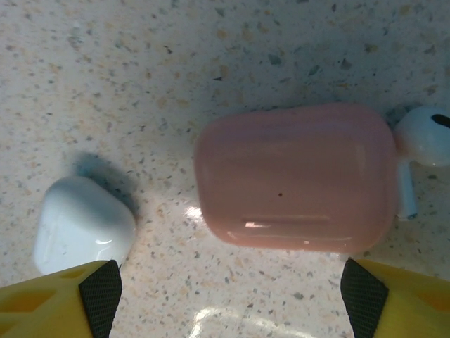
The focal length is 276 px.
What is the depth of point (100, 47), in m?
0.11
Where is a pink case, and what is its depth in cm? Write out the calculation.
Position in the image: (295, 187)
Endpoints: (196, 178), (396, 178)
Apparent size = 396 - 196 = 200 px
Real size: about 5.8 cm
Depth = focal length * real size / apparent size = 276 * 5.8 / 200 = 8.0 cm
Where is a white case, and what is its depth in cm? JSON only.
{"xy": [84, 226], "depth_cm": 11.3}
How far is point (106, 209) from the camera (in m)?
0.12
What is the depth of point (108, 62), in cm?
10.8
